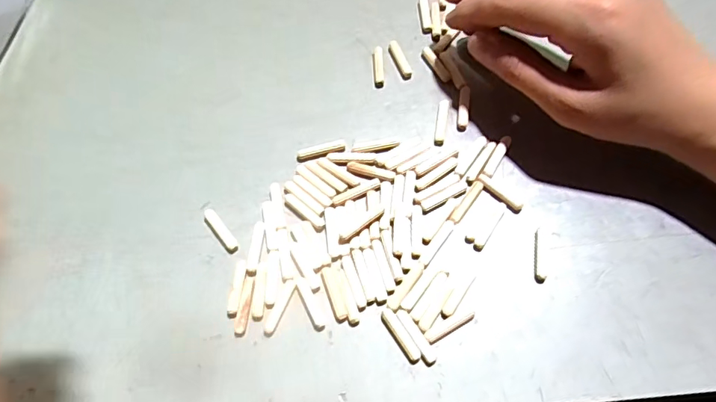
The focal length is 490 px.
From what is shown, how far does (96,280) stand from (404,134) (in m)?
0.20

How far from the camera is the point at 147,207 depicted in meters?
0.29

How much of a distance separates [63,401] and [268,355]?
106 mm

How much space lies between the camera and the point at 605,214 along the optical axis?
26.7cm

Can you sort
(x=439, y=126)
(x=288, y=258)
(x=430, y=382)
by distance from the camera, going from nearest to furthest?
(x=430, y=382) < (x=288, y=258) < (x=439, y=126)

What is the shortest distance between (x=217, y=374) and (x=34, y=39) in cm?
27.3

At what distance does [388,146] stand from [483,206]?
67 millimetres

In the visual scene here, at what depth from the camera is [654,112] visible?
240 mm

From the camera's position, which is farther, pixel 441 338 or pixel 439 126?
pixel 439 126

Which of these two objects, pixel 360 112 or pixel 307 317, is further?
pixel 360 112

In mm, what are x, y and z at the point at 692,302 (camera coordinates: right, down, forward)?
(171, 52, 250)

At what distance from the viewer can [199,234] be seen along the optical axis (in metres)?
0.28

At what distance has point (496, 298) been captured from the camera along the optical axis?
256 millimetres

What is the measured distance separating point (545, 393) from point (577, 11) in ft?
0.59

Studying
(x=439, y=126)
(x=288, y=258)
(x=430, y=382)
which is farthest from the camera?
(x=439, y=126)

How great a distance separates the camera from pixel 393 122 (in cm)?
30.5

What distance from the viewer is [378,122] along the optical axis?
1.006 feet

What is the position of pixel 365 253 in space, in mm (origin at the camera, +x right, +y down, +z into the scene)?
(4, 29, 266)

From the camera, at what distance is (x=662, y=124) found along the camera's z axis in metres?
0.24

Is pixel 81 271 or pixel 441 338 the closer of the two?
pixel 441 338

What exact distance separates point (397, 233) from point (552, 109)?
0.10 meters

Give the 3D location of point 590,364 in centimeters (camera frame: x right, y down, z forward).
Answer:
(11.4, 8.0, 23.9)

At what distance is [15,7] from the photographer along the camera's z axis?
0.35 metres
